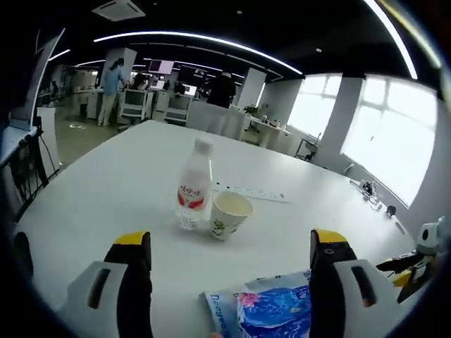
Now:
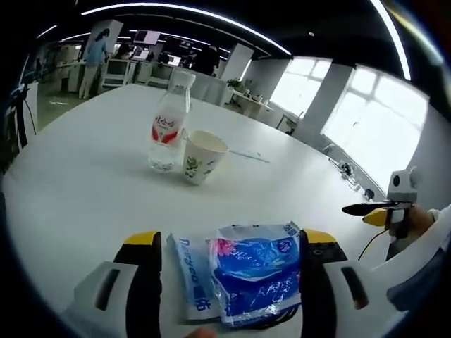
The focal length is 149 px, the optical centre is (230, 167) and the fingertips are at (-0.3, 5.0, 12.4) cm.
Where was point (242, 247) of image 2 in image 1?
[265, 298]
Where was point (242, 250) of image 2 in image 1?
[265, 300]
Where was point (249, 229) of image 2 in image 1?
[272, 280]
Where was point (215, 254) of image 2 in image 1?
[242, 307]
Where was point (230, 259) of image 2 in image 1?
[255, 310]
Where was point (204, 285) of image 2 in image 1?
[232, 333]
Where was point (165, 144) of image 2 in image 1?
[192, 209]
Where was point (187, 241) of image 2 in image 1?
[217, 296]
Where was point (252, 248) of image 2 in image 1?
[274, 298]
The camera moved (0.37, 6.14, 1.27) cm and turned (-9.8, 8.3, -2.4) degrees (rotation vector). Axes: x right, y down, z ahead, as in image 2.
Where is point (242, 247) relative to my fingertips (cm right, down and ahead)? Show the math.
In image 1: (265, 298)
Lens distortion: too large to triangulate
Depth ≈ 16.5 cm
Right of the camera ≈ 1.4 cm
Down from the camera ≈ 9.9 cm
Offset = (right, down, depth) - fingertips = (1.4, 9.9, 16.5) - (-0.3, 5.0, 12.4) = (1.7, 4.9, 4.1) cm
Would the fingertips close on that exact spot? no
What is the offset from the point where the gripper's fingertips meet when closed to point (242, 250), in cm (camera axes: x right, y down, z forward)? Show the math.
In image 1: (265, 300)
Lens distortion: too large to triangulate
Depth ≈ 16.0 cm
Right of the camera ≈ 1.4 cm
Down from the camera ≈ 10.1 cm
Offset = (right, down, depth) - fingertips = (1.4, 10.1, 16.0) - (-0.3, 5.0, 12.4) = (1.7, 5.1, 3.6) cm
Would the fingertips close on that exact spot? no
